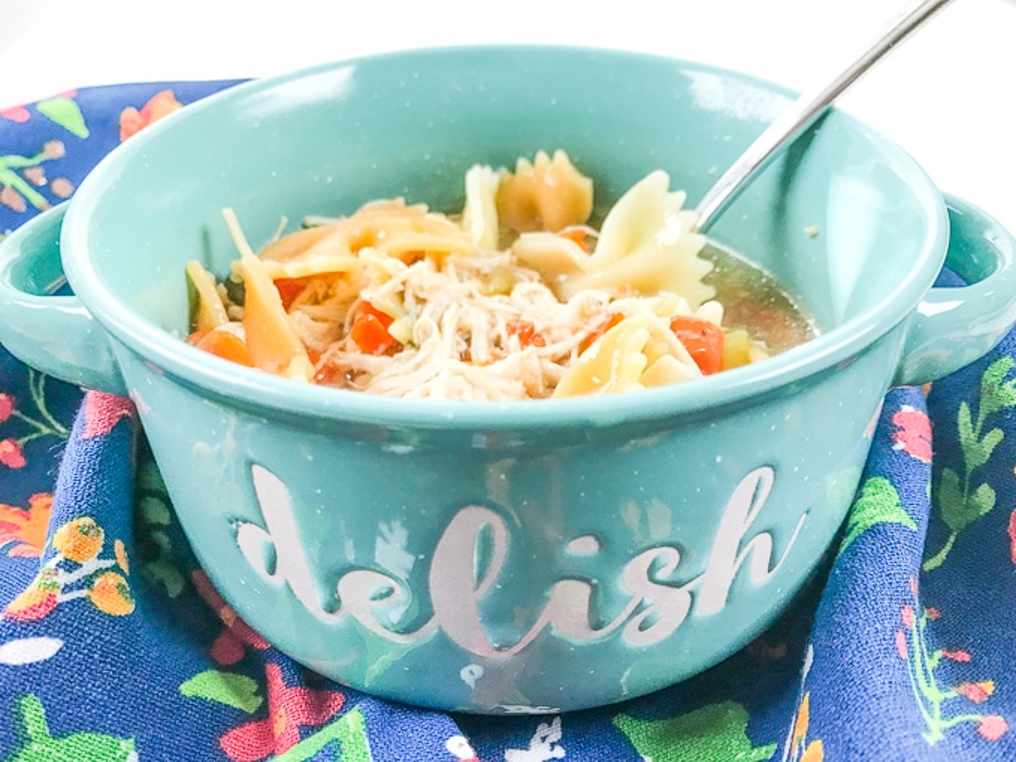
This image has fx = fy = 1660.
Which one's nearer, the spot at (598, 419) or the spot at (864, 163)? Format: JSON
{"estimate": "spot at (598, 419)"}

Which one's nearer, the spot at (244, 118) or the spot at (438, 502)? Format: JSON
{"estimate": "spot at (438, 502)"}

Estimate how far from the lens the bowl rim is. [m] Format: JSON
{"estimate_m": 0.256}

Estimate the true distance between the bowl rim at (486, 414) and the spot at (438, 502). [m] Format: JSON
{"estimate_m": 0.021}

